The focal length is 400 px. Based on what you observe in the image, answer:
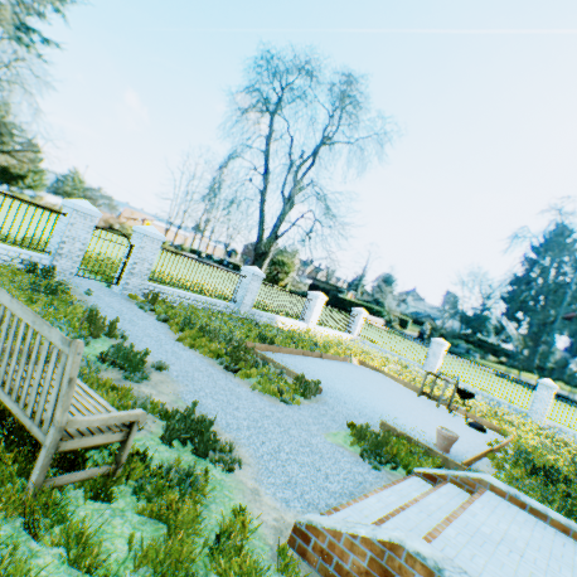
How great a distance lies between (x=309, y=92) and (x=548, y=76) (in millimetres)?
38876

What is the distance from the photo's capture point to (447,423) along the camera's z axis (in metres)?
12.3

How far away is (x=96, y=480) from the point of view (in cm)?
388

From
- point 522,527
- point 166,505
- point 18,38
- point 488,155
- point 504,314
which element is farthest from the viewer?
point 504,314

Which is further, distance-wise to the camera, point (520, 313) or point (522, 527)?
point (520, 313)

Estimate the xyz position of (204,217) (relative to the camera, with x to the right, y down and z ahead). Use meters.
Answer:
(-15.23, -13.20, 73.01)

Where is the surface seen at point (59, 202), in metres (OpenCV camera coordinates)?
(-35.18, -13.49, 61.86)

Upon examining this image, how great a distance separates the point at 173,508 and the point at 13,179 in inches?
2665

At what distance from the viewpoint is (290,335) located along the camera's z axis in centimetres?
1862

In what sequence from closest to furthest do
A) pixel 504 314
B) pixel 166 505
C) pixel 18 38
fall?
pixel 166 505 → pixel 18 38 → pixel 504 314

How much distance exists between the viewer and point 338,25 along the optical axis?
63.4 meters

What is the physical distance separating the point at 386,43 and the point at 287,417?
241ft

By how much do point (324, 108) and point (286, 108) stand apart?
6803 mm

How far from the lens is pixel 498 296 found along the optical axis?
252 feet

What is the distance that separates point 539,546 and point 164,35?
71300 mm

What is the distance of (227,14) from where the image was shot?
5950 cm

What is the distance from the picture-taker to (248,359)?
1012 centimetres

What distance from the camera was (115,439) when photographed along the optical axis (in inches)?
155

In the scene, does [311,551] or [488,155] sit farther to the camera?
[488,155]

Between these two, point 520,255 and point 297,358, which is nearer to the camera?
point 297,358

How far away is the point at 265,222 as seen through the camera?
3027 inches

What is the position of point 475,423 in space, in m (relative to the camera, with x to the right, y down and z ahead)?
(5.93, 4.24, 12.96)

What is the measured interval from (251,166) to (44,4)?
36150mm
